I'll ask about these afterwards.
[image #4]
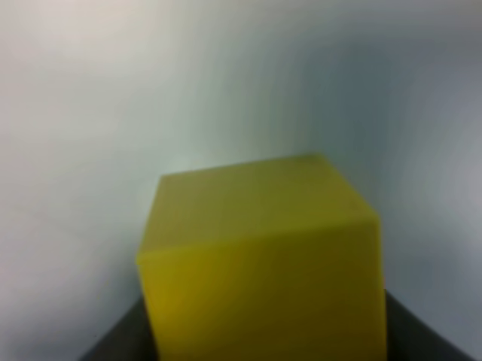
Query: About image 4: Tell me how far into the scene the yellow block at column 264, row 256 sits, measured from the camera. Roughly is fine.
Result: 8cm.
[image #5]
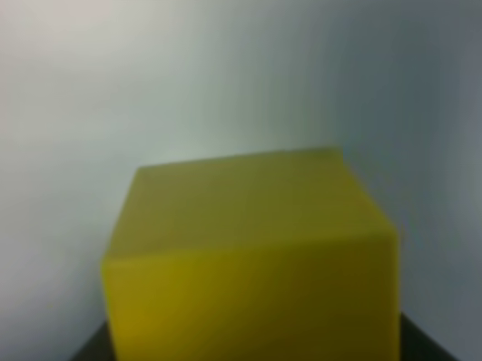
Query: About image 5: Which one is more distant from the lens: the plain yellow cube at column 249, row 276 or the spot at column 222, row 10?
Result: The spot at column 222, row 10.
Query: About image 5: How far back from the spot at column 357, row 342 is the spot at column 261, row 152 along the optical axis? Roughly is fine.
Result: 3cm.
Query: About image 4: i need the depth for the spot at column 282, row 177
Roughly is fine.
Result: 10cm.
